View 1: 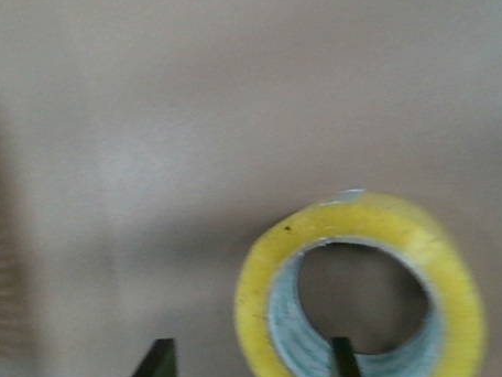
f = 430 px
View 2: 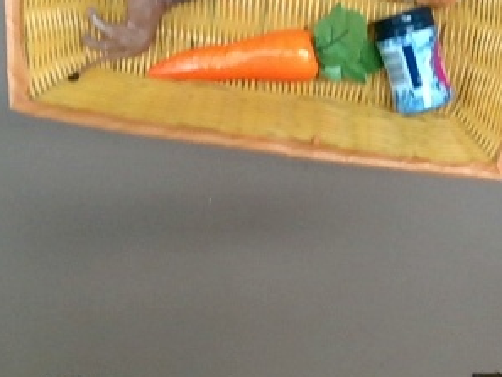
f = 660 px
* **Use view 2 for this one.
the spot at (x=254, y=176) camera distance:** 569 millimeters
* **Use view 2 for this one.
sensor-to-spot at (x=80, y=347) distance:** 636 millimeters
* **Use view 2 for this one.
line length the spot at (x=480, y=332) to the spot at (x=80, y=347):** 368 millimeters
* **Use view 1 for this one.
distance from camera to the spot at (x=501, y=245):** 199 millimeters
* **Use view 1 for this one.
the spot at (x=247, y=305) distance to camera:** 205 millimeters
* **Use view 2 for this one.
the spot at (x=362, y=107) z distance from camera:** 527 millimeters
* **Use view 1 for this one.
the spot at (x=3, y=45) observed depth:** 314 millimeters
